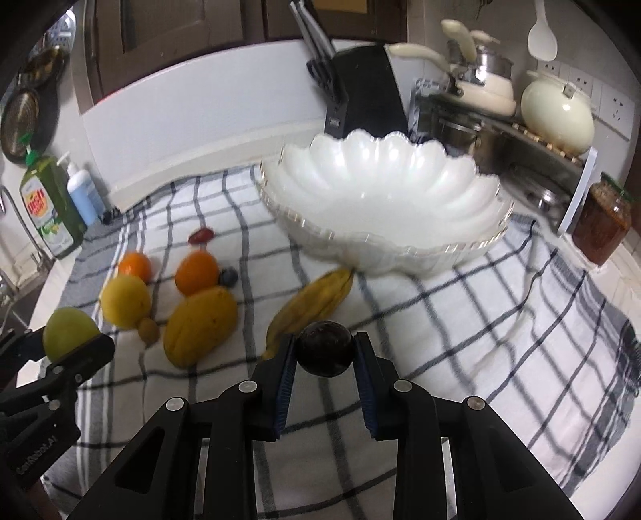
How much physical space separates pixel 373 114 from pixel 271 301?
14.83 inches

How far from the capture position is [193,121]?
1.213 feet

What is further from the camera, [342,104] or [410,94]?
[410,94]

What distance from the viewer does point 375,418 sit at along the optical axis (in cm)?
6.5

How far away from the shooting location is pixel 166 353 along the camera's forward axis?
164 millimetres

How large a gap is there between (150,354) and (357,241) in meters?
0.21

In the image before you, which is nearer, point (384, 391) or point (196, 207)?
point (384, 391)

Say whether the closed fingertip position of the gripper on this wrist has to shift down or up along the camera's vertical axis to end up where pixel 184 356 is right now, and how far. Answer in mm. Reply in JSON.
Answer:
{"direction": "down", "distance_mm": 26}

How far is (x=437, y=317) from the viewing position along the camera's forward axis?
19.8 centimetres

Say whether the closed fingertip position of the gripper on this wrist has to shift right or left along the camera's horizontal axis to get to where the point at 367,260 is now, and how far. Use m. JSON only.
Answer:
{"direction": "right", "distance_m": 0.032}

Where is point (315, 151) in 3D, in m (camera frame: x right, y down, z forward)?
(-0.012, -0.182, 0.331)

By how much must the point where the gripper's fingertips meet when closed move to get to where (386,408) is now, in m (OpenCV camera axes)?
(0.018, 0.006, -0.061)

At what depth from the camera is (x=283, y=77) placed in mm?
370

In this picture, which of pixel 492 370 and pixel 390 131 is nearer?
pixel 492 370

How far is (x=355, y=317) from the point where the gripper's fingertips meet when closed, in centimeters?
7.8

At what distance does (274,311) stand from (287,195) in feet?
0.49

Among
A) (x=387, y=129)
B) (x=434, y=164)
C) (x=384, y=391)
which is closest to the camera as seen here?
(x=384, y=391)

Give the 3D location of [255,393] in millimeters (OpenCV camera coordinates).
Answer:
(-22, 38, 71)

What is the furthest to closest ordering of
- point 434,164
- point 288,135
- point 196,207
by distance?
1. point 288,135
2. point 196,207
3. point 434,164

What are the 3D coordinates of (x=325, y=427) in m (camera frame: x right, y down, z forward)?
(0.001, 0.103, 0.144)

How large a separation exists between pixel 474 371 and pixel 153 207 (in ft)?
1.72

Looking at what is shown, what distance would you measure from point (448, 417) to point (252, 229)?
0.28 metres

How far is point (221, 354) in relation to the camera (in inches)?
7.23

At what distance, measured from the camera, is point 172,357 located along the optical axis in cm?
16.0

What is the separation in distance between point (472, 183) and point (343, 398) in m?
0.30

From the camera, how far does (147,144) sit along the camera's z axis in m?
0.35

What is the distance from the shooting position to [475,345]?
0.576 feet
